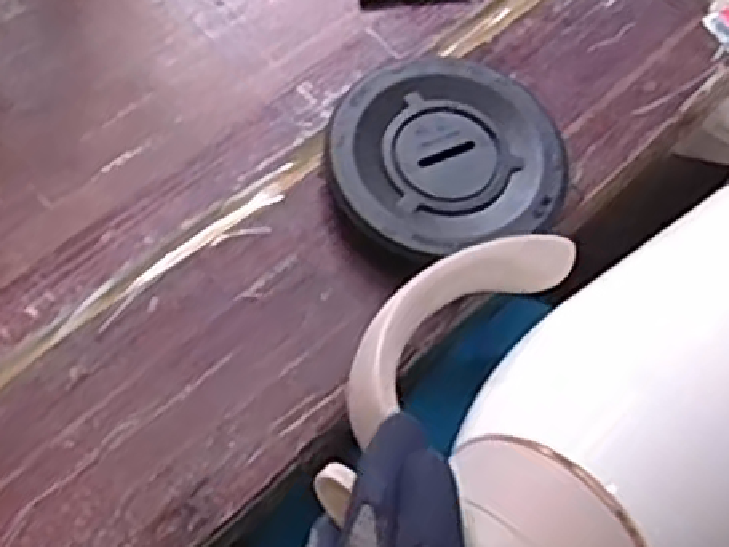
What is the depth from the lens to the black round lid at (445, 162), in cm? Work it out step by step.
Edges: (323, 162), (568, 162)
True size across the line of sight ≈ 13.2 cm
Apparent size = 568 − 323 = 245 px
Focal length ≈ 940 px
Depth = focal length × true size ÷ apparent size = 940 × 13.2 ÷ 245 = 50.6 cm
